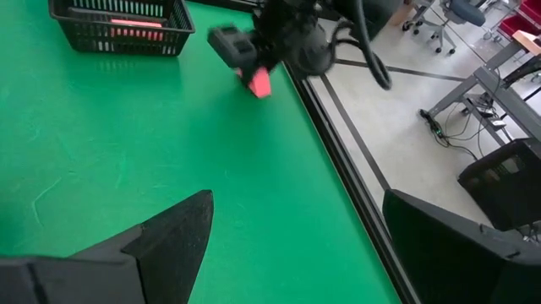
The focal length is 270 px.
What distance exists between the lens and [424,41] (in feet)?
11.94

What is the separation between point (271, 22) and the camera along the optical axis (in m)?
0.33

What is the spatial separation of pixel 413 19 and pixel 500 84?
5.860 ft

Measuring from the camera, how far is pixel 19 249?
0.685 feet

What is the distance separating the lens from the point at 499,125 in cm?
233.7

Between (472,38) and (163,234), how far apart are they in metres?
5.79

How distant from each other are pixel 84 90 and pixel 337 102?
6.158ft

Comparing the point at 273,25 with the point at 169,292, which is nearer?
the point at 169,292

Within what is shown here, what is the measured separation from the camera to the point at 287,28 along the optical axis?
318mm

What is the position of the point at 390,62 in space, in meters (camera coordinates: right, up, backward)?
(1.219, 0.942, -2.827)

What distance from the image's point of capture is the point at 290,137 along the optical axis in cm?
39.3

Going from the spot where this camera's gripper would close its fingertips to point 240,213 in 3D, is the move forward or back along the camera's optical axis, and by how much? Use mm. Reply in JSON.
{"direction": "forward", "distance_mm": 188}

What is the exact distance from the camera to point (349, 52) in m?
2.57

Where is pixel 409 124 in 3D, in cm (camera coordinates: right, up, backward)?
(113.3, 24.5, -227.1)

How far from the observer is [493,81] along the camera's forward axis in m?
2.11

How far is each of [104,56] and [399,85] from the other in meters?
2.72

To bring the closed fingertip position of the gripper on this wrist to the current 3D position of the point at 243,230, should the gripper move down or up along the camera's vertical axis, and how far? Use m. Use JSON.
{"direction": "down", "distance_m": 0.061}

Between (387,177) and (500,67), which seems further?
(500,67)

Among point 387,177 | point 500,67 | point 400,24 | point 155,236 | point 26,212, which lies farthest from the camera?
point 400,24

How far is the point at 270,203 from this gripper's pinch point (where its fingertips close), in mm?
214

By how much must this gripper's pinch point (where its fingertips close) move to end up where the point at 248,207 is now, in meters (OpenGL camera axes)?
(-0.038, -0.041, -0.196)

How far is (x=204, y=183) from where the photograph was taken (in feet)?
0.99

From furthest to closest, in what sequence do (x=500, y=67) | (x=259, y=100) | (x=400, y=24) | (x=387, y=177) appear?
(x=400, y=24)
(x=500, y=67)
(x=387, y=177)
(x=259, y=100)

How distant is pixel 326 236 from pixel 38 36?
1.361ft

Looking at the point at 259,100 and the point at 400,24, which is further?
the point at 400,24

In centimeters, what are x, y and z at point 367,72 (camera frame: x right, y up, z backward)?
(85.7, 74.4, -249.0)

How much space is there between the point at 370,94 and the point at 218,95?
7.066 feet
